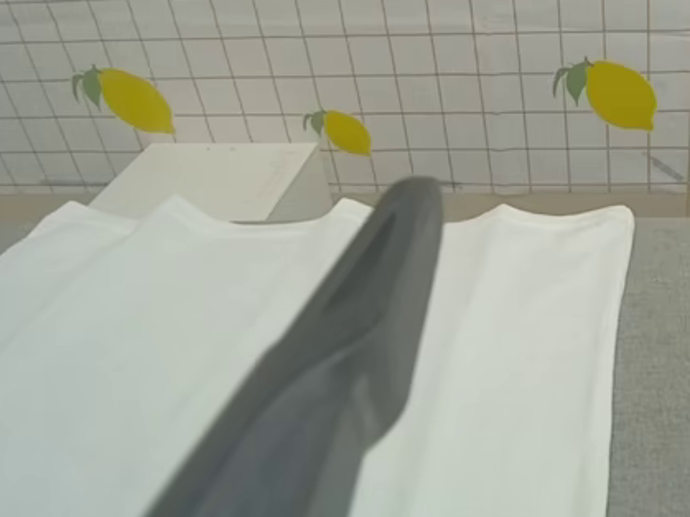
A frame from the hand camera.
In camera coordinates, the spot at [93, 313] has a depth of forty-five centimetres.
Looking through the camera, the spot at [56, 290] is about forty-eight centimetres away.
Straight-line distance, the spot at [99, 488] to the spot at [437, 55]: sixty-seven centimetres.
